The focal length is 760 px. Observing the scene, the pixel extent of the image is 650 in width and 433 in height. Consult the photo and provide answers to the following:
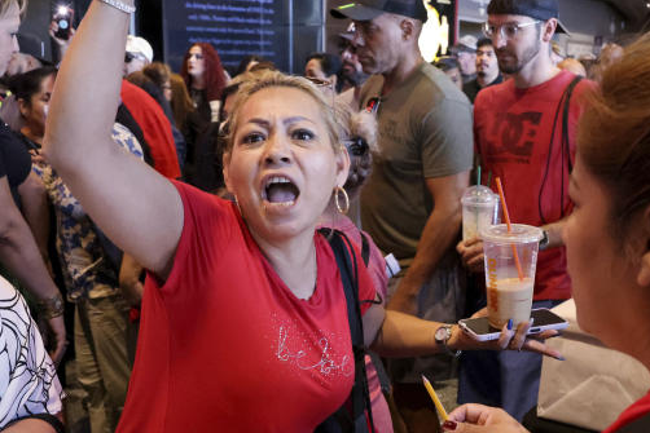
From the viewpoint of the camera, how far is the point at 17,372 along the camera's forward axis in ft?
5.23

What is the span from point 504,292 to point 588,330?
74 cm

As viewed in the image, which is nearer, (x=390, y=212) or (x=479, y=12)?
(x=390, y=212)

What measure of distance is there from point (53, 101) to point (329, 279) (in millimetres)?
691

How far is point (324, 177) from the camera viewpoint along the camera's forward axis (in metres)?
1.69

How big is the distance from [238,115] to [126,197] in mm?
491

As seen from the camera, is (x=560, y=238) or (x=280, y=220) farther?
(x=560, y=238)

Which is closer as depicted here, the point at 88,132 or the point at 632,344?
the point at 632,344

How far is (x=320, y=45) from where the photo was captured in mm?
8262

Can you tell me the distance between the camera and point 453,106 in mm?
2970

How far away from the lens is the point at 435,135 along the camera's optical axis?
2.95 meters

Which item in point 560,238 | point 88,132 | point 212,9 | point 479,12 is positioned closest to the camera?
point 88,132

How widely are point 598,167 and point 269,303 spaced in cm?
81

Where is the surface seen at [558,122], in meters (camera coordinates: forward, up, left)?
(2.87, 0.36, -0.89)

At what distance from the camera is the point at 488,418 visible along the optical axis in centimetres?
134

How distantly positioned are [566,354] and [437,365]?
1.79m

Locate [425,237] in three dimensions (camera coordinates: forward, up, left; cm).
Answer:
(296, -8, -39)

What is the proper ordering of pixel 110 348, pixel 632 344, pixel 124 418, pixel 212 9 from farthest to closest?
pixel 212 9
pixel 110 348
pixel 124 418
pixel 632 344

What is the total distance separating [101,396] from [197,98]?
326cm

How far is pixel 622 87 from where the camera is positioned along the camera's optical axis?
831 mm

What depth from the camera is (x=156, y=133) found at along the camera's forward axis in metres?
3.74

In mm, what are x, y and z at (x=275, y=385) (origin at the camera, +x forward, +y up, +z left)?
(1454, -327, 95)

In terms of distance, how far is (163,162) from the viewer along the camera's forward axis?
3.76 m
